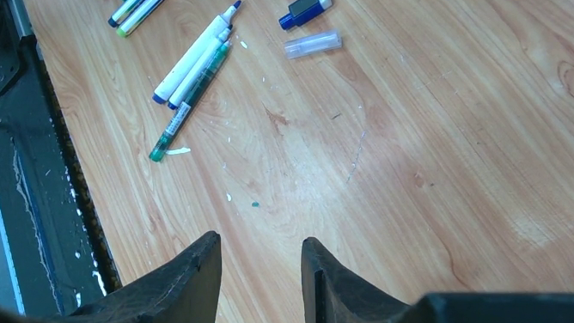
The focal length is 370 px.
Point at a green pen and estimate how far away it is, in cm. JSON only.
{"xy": [206, 77], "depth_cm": 31.0}
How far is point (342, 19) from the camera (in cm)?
26.5
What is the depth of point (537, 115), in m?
0.206
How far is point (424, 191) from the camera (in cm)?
22.9
